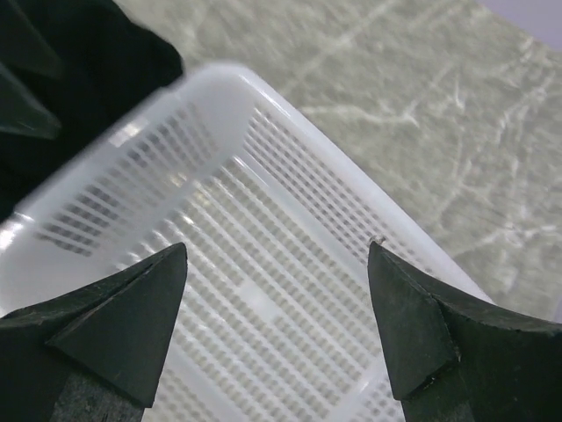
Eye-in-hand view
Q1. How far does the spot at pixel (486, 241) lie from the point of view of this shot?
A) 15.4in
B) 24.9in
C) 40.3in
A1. A

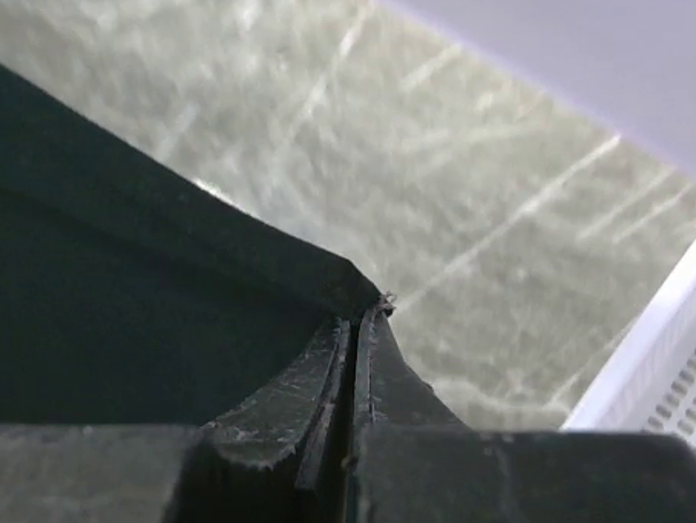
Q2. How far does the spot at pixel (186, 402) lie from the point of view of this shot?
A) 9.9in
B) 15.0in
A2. A

